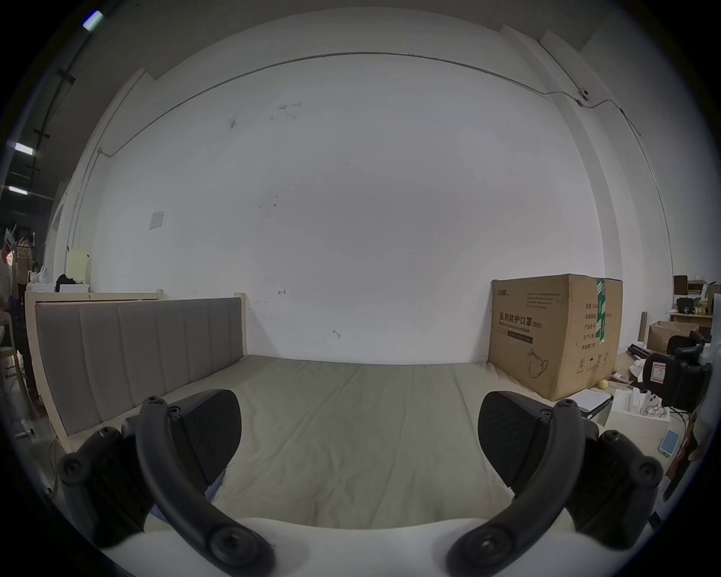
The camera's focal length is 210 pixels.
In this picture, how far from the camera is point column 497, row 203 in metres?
1.136 m
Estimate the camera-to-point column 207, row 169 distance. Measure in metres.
1.237 m
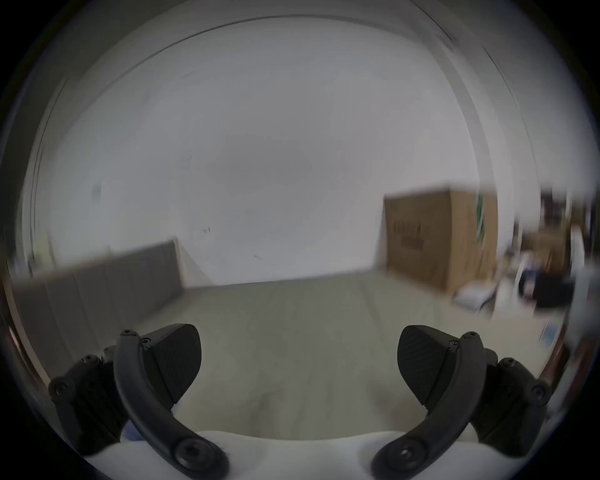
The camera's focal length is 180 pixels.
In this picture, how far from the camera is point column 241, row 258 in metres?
1.148 m
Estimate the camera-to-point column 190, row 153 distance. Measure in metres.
1.000 m
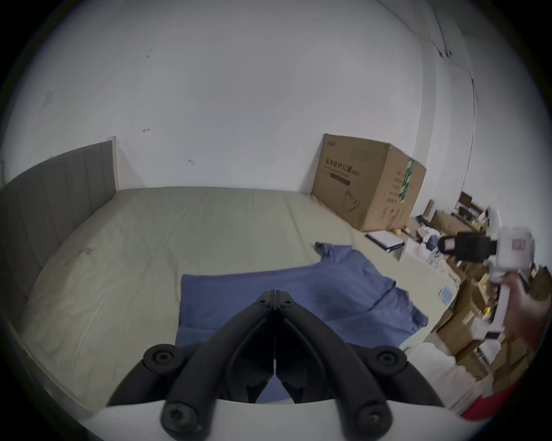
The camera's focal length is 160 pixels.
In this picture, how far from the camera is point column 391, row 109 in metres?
1.110 m
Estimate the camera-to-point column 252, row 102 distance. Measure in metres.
0.863 m
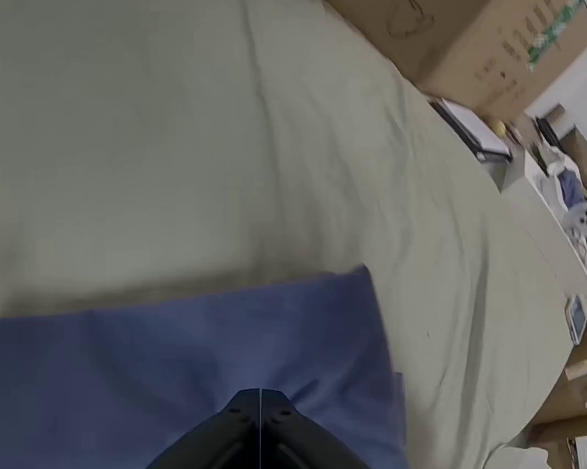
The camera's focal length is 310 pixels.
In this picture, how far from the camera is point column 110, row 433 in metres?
0.121 m
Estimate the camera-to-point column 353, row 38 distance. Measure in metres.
0.599 m
